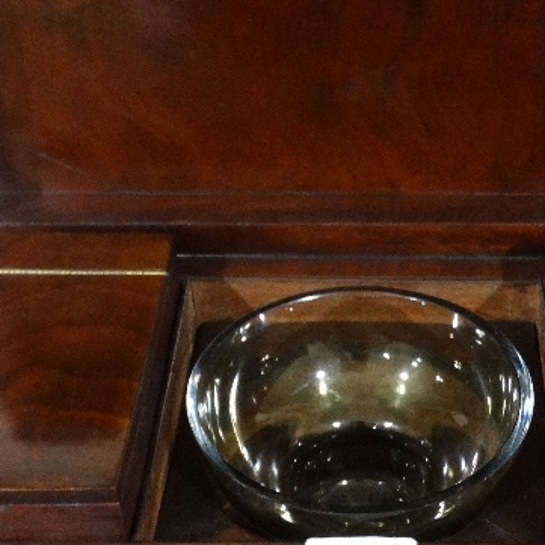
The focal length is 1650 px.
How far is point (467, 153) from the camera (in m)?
0.60
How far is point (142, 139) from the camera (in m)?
0.60
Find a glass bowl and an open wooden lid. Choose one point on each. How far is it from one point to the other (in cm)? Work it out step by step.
Glass bowl: at (360, 412), depth ≈ 60.2 cm
Open wooden lid: at (369, 5), depth ≈ 56.8 cm
Gap across the image ≈ 14.3 cm
Depth gap = 60.2 − 56.8 = 3.4 cm
Distance = √(gap across the image² + depth gap²) = √(14.3² + 3.4²) = 14.7 cm
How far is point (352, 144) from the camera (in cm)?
59.8
